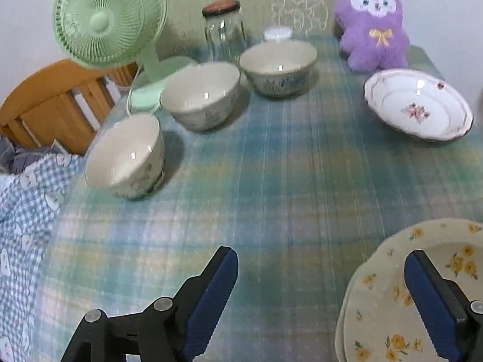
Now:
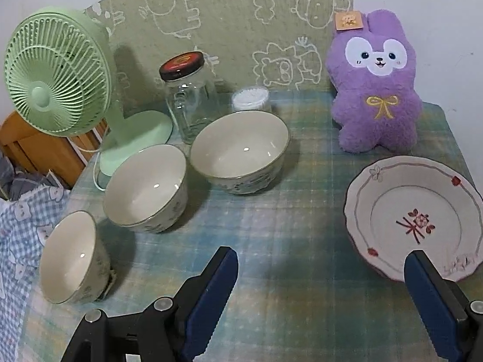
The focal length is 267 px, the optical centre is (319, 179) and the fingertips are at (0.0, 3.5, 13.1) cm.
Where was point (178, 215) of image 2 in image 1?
[230, 111]
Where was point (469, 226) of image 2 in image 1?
[455, 113]
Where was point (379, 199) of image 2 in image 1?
[386, 96]
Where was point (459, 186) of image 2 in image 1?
[443, 89]
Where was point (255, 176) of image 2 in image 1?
[296, 74]
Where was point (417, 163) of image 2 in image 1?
[411, 74]
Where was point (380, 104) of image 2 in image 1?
[379, 35]
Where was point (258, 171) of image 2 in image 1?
[299, 70]
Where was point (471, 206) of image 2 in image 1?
[454, 100]
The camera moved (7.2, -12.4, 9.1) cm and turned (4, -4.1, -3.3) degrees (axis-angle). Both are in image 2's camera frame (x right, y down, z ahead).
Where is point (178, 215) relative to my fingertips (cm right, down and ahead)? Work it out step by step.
Same point in image 1: (230, 111)
Lens distortion: too large to triangulate
Depth by eye ≈ 28.6 cm
Right of the camera ≈ -16.8 cm
Down from the camera ≈ 4.3 cm
From the fingertips = (right, down, depth) − fingertips = (-16.8, 4.3, 28.6) − (0.0, 3.5, 13.1) = (-16.8, 0.8, 15.5) cm
Would closing now pinch that exact spot? no
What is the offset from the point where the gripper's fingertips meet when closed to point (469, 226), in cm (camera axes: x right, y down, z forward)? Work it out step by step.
Same point in image 1: (455, 113)
Lens distortion: too large to triangulate
Depth by eye ≈ 28.1 cm
Right of the camera ≈ 18.1 cm
Down from the camera ≈ 5.7 cm
From the fingertips = (right, down, depth) − fingertips = (18.1, 5.7, 28.1) − (0.0, 3.5, 13.1) = (18.1, 2.2, 15.0) cm
Would closing now pinch that exact spot? no
